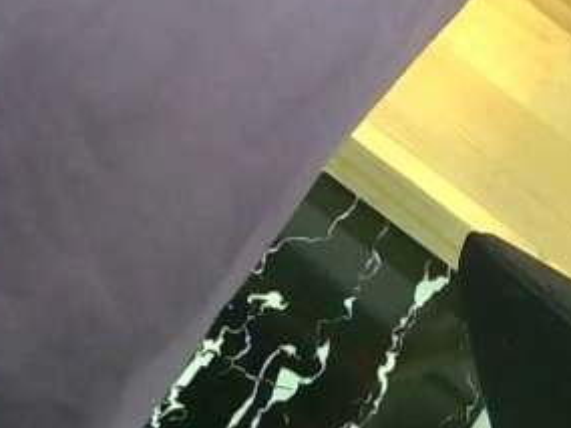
### Who's farther from the camera here, the point at 485,426 or the point at 214,390?
The point at 214,390.

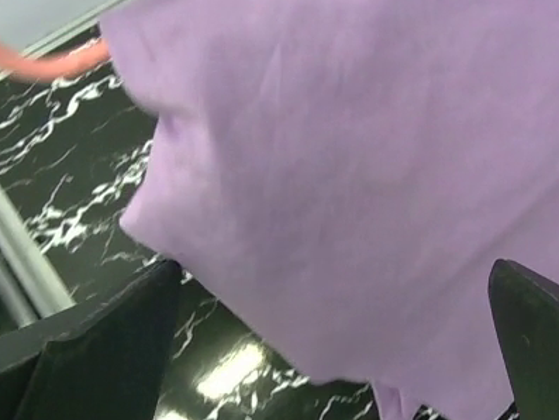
### Who's farther from the camera here, the point at 140,329 or the point at 37,399?
The point at 140,329.

